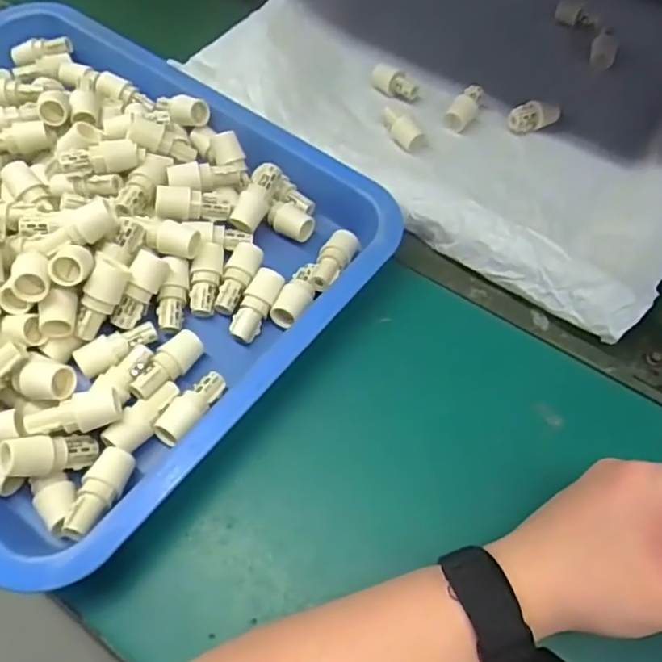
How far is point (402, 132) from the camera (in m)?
0.51
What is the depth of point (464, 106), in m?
0.53
